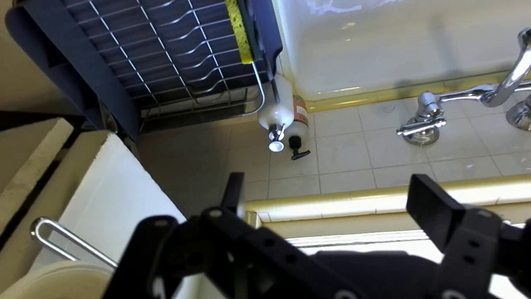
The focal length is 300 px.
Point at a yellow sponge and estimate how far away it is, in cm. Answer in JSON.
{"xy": [235, 15], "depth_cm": 43.0}
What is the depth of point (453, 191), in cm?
55.6
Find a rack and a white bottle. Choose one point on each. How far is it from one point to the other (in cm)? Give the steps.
Rack: pixel (148, 52), depth ≈ 59.9 cm
White bottle: pixel (275, 113), depth ≈ 61.6 cm
Gap across the image ≈ 27.7 cm
Depth gap = 61.6 - 59.9 = 1.7 cm
Distance = √(gap across the image² + depth gap²) = √(27.7² + 1.7²) = 27.8 cm
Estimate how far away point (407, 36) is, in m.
0.664
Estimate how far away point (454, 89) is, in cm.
70.3
